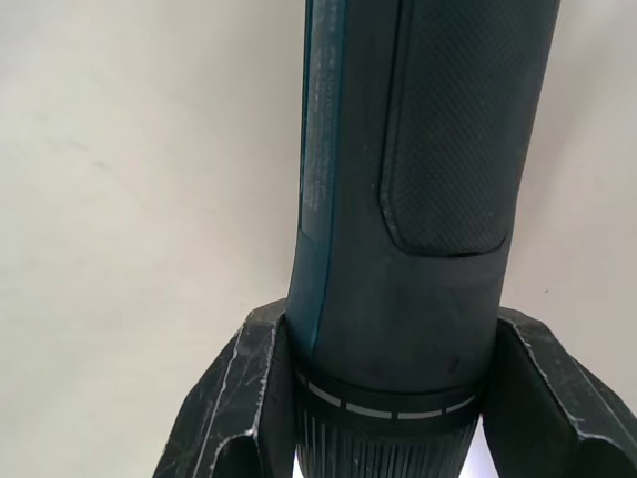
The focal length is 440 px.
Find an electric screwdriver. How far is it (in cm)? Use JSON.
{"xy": [423, 88], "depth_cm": 5.6}
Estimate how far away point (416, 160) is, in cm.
5.9
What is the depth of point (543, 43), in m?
0.060
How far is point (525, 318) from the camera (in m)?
0.078
